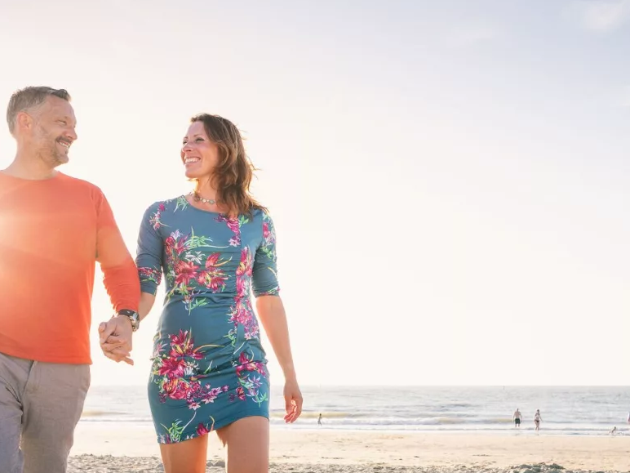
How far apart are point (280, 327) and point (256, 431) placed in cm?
61

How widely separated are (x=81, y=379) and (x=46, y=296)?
15.7 inches

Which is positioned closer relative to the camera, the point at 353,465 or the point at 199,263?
the point at 199,263

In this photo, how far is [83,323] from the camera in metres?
3.19

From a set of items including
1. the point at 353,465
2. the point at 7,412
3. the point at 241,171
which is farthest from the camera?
the point at 353,465

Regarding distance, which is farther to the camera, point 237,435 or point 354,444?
point 354,444

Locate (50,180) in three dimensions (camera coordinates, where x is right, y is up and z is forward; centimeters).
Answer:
(-118, 24, 330)

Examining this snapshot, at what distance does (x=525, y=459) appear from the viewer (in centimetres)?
1918

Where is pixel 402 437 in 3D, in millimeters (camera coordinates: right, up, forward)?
(3805, -8704, 29398)

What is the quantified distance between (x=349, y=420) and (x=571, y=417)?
1832 cm

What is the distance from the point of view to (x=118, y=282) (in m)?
3.22

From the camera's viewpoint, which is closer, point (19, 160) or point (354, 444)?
point (19, 160)

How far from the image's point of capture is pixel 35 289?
310cm

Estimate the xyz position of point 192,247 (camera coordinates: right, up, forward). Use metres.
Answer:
(-0.54, -0.06, 3.23)

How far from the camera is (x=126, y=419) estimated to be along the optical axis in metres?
42.3

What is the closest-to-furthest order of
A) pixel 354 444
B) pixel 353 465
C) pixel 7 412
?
pixel 7 412
pixel 353 465
pixel 354 444

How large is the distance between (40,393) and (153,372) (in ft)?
1.52

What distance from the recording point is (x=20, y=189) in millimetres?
3240

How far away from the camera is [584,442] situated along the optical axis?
27.0 m

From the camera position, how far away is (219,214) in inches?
131

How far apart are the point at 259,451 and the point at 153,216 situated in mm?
1211

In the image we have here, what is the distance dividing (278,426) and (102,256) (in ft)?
109

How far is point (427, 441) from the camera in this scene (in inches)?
1071
